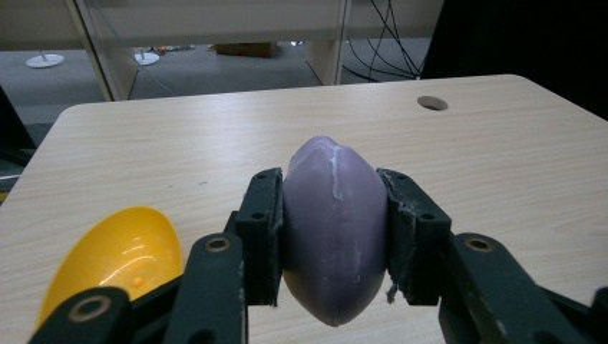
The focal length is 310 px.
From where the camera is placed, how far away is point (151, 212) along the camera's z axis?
236 millimetres

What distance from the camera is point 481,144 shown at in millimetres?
439

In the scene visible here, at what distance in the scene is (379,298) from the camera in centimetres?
25.2

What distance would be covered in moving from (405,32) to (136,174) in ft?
6.670

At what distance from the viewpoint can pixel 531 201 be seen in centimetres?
35.3

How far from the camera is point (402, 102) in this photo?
522 millimetres

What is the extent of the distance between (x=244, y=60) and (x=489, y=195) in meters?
2.488

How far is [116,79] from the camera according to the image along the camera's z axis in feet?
6.100

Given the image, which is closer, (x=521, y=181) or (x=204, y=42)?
(x=521, y=181)

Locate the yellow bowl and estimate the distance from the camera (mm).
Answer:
(115, 254), 228 mm

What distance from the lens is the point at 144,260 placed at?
0.767ft

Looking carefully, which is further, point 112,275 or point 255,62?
point 255,62

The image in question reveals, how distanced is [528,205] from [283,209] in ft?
1.199

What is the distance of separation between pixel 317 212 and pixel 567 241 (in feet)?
1.152

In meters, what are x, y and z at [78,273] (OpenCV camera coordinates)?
(-0.151, 0.067, 0.206)

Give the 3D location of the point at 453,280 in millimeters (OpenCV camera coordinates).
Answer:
(33, 24, 68)

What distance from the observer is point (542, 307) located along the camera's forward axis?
0.051 metres

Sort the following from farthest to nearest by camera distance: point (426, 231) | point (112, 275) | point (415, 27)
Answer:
point (415, 27) → point (112, 275) → point (426, 231)
